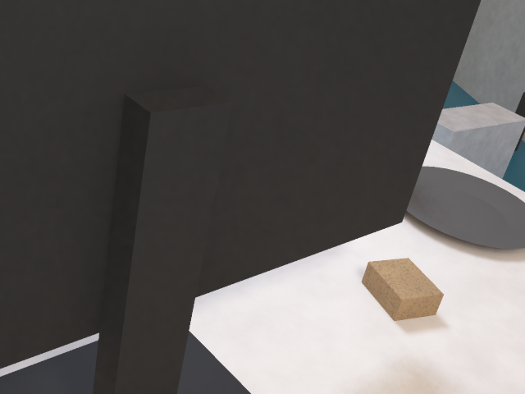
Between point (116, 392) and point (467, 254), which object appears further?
point (467, 254)

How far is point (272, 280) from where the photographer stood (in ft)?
2.347

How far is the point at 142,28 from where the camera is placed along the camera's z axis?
340 millimetres

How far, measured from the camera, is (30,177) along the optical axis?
339mm

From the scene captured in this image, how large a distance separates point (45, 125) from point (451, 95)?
4.513 meters

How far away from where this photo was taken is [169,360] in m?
0.454

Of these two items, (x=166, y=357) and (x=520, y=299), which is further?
(x=520, y=299)

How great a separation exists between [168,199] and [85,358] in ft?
0.777

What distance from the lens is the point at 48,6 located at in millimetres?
301

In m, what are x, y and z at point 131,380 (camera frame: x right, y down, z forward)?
(-0.087, 0.121, 0.436)

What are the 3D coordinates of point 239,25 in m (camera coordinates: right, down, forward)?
(-0.014, -0.100, 0.383)

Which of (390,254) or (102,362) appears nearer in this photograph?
(102,362)

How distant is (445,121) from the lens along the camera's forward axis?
2.581 m

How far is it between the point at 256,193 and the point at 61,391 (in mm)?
220

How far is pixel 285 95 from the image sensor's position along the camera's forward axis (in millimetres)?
441

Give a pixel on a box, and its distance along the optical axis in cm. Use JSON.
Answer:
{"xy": [402, 289], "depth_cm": 69.6}

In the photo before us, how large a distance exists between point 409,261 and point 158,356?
38.8cm

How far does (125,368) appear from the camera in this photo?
42.6 centimetres
